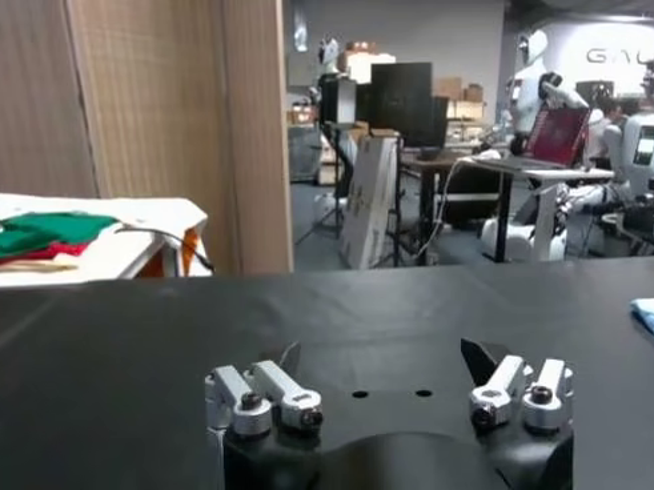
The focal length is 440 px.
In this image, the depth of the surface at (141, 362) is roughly 0.4 m.
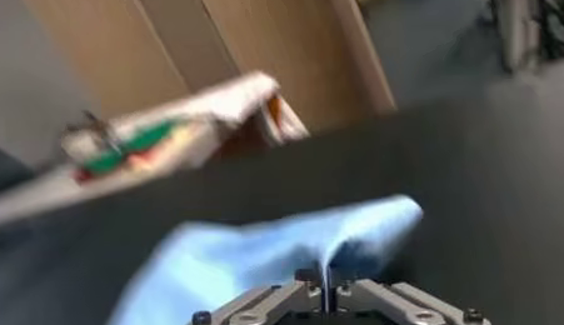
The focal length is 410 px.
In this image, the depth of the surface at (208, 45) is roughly 1.9 m.
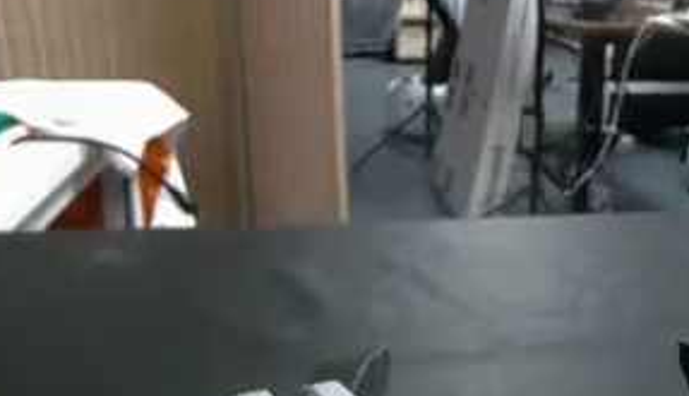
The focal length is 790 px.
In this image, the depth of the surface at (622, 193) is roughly 3.1 m.
